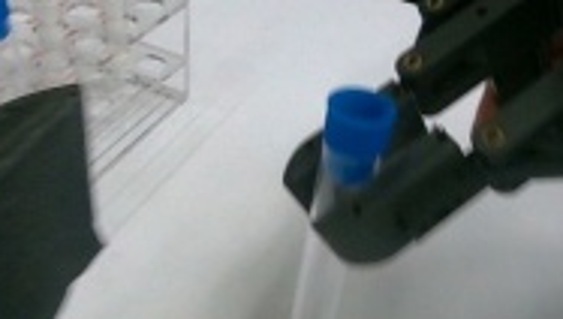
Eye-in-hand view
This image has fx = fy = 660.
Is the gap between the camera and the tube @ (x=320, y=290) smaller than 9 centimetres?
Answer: no
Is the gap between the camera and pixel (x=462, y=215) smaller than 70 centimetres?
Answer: yes
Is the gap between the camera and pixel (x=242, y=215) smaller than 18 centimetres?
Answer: no
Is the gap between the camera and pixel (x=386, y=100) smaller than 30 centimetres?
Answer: yes
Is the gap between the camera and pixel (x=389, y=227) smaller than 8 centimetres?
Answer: no
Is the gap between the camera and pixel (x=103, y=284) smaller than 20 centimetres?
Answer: no
